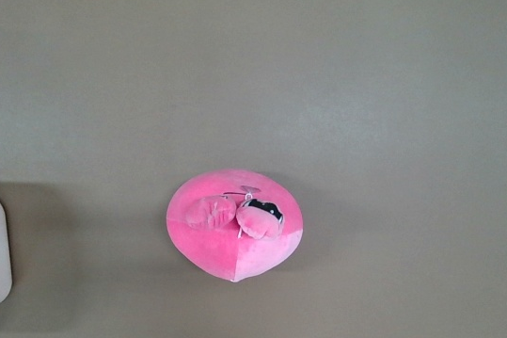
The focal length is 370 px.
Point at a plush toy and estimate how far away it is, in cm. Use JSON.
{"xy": [233, 221], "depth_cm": 42.5}
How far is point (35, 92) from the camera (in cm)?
55.9
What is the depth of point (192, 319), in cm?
61.5
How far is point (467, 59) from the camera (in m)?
0.535
